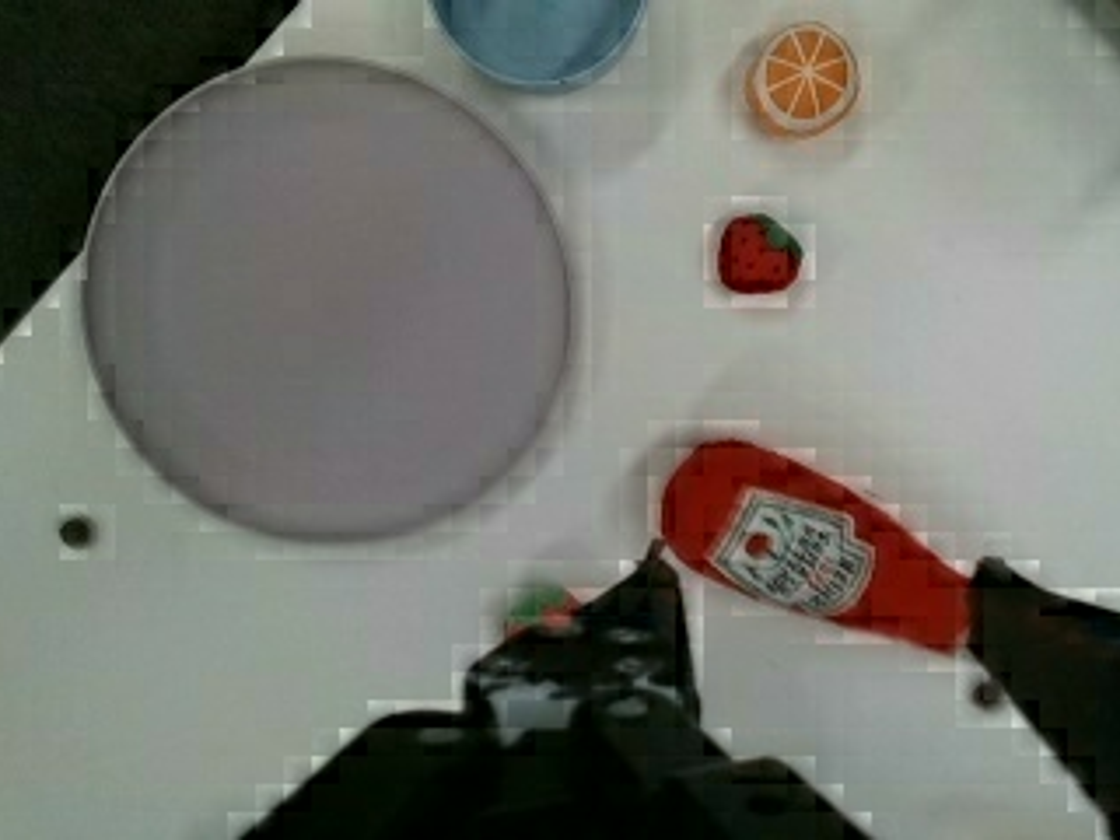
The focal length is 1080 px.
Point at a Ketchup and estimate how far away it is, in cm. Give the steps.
Location: (894, 593)
Edge pixels: (799, 610), (841, 484)
Size in pixels = sqrt((841 - 799)**2 + (610 - 484)**2) = 133 px
Real size ~ 6.9 cm
Distance from the camera = focal length * real size / size in pixels = 1080 * 6.9 / 133 = 56.0 cm
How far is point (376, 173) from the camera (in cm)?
55.0
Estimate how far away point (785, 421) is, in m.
0.594
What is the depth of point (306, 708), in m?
0.588
